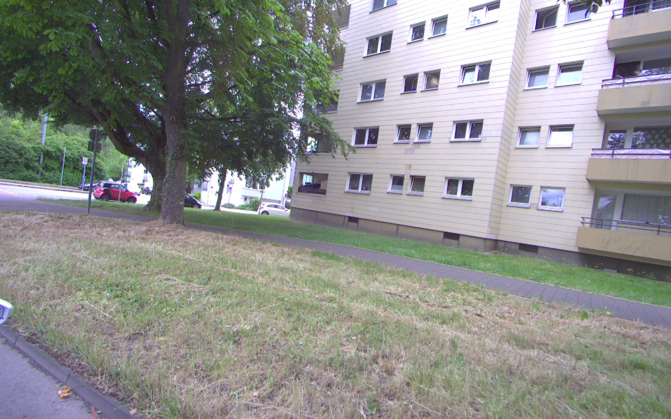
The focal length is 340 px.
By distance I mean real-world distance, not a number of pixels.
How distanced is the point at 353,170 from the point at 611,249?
12755 mm

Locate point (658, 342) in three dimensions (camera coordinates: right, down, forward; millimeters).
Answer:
(4420, 1630, 4741)

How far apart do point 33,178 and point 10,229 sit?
39.6 m

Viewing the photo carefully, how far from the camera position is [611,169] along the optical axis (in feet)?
43.2

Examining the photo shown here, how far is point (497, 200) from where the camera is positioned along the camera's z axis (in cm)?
1573

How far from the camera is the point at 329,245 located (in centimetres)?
1157

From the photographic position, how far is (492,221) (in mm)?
15547

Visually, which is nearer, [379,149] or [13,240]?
[13,240]

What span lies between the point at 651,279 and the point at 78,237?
54.7ft

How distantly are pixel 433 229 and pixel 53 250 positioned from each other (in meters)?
14.8

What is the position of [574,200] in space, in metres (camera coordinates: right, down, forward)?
(9.99, -0.75, 14.50)

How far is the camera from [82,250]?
18.8ft

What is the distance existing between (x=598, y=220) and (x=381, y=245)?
9681 millimetres

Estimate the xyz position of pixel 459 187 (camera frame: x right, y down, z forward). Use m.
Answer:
(5.84, -1.43, 16.44)

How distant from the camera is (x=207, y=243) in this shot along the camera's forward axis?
7429mm

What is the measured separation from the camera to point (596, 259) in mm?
13928

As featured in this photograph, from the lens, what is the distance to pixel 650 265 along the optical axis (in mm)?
12840

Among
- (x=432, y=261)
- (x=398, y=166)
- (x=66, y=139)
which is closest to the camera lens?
(x=432, y=261)

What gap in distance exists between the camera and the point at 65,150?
3921cm

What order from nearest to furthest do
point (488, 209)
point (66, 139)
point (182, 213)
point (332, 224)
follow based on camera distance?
point (182, 213)
point (488, 209)
point (332, 224)
point (66, 139)

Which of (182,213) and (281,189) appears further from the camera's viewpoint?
(281,189)

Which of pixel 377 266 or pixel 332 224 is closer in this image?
pixel 377 266

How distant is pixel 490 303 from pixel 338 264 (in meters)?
3.14
